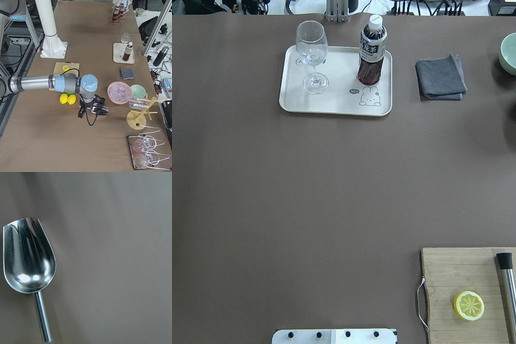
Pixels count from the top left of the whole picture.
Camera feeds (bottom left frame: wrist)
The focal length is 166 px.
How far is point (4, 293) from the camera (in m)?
0.35
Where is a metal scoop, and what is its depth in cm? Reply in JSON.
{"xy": [28, 258], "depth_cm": 32.6}
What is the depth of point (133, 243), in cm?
35.0
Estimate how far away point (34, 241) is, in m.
0.33
